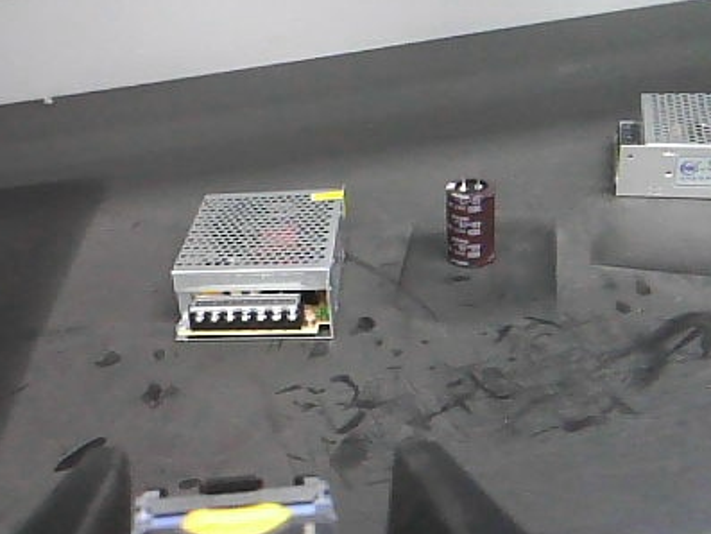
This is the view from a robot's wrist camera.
Query: Given the point at (x=196, y=382) and the point at (x=599, y=508), return the one farther from the camera.
(A) the point at (x=196, y=382) (B) the point at (x=599, y=508)
Result: (A)
Query: Identify the one closer to the camera: the point at (x=17, y=427) or the point at (x=686, y=278).
(A) the point at (x=17, y=427) (B) the point at (x=686, y=278)
Result: (A)
Query: Estimate depth: the point at (x=27, y=77).
(A) 0.440 meters (B) 0.954 meters
Result: (B)
Query: Compute the depth of the point at (x=217, y=511) in camera coordinates.
(A) 0.233 meters (B) 0.107 meters (C) 0.505 meters
Result: (B)
Query: Any idea how far the point at (x=217, y=511) is from the point at (x=196, y=382)?
(A) 1.454 meters (B) 0.398 meters (C) 0.761 meters
Result: (B)
